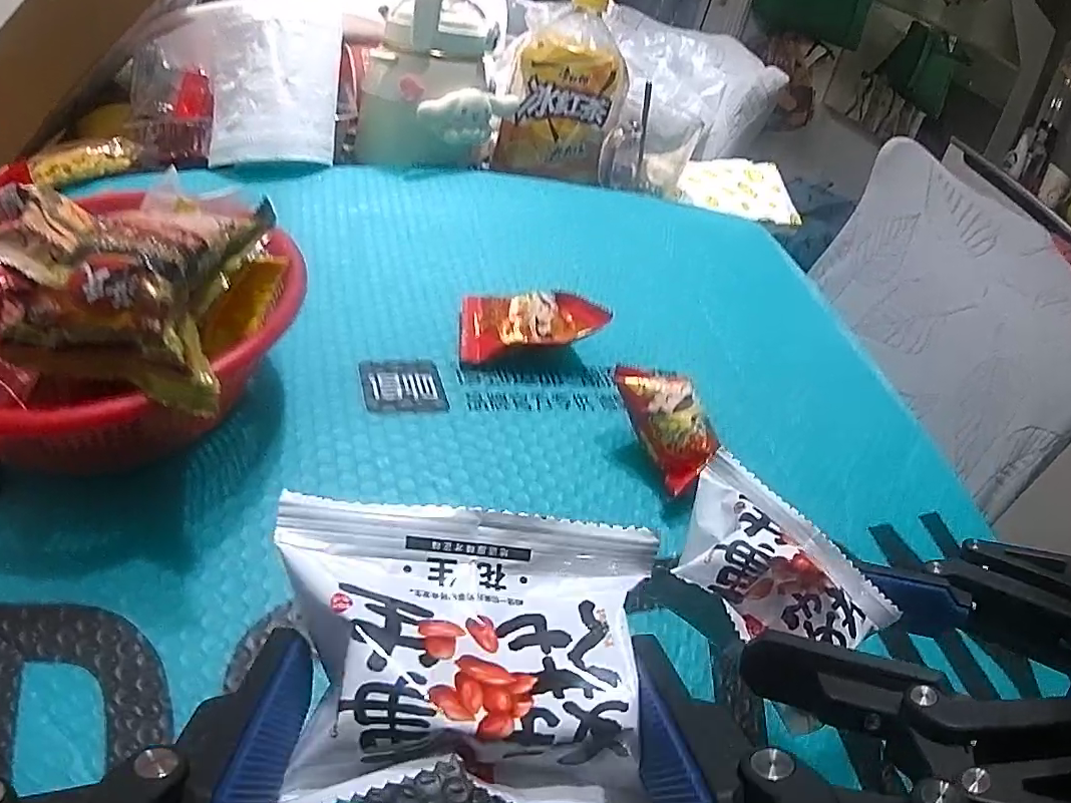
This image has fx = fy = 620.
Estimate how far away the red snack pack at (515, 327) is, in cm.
32.1
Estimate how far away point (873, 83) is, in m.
1.629
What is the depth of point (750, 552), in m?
0.145
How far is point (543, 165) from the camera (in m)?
0.467
